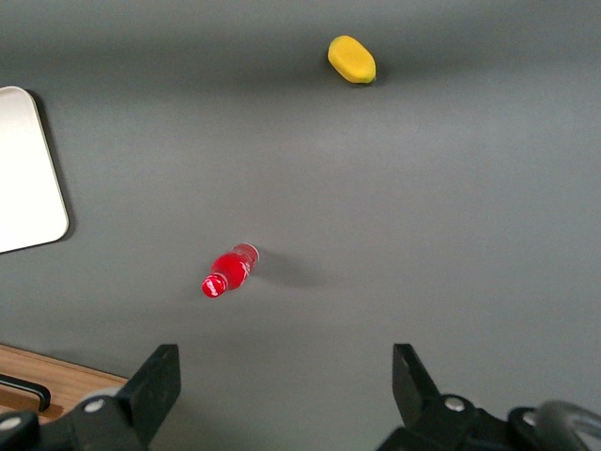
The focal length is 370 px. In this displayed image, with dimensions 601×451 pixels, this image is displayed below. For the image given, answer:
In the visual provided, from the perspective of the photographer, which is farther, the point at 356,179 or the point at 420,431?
the point at 356,179

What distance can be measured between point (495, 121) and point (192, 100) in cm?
47.2

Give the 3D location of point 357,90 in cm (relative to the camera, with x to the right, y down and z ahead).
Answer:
(7.9, -20.4, 57.6)

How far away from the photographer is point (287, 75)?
1.886 feet

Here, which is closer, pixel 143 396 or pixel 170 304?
pixel 143 396

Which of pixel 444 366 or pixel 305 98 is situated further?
pixel 444 366

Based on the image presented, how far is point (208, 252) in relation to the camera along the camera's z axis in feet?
2.070

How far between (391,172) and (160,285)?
434 mm

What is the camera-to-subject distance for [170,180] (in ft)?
2.014

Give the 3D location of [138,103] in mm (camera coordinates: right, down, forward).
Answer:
(-267, -189, 596)

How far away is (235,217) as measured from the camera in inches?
24.40

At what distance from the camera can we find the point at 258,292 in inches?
25.07

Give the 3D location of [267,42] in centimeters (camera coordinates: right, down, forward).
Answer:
(-5.9, -27.4, 56.9)

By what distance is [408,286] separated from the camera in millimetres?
628

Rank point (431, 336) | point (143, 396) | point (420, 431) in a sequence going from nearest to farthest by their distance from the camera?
point (420, 431), point (143, 396), point (431, 336)

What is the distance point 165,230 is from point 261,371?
0.298 m

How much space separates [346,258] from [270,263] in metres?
0.128

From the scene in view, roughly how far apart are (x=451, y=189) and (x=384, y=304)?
221mm

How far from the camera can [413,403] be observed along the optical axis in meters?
0.113

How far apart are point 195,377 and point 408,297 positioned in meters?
0.403

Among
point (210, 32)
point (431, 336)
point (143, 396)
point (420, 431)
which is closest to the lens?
point (420, 431)

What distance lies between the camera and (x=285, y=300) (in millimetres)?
637

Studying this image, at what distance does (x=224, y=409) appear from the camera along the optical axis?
681 millimetres
